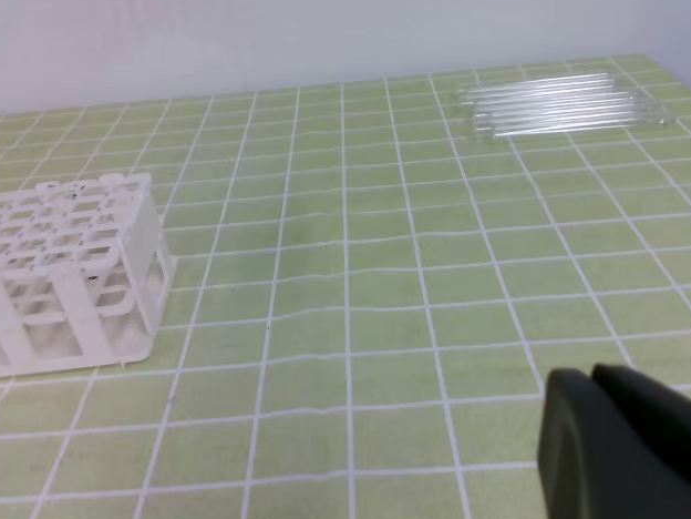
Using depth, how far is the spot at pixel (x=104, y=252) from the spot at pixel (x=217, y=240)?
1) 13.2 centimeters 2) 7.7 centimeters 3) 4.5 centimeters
1) 13.2 centimeters

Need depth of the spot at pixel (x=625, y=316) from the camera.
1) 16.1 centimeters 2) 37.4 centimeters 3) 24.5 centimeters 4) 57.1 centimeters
2) 37.4 centimeters

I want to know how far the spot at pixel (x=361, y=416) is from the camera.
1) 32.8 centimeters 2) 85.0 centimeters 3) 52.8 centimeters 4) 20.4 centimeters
1) 32.8 centimeters

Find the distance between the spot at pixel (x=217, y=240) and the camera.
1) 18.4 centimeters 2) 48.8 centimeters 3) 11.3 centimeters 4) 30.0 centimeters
2) 48.8 centimeters

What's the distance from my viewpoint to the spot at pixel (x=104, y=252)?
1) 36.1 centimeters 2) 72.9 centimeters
1) 36.1 centimeters

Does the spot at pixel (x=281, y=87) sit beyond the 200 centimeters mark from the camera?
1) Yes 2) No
2) No

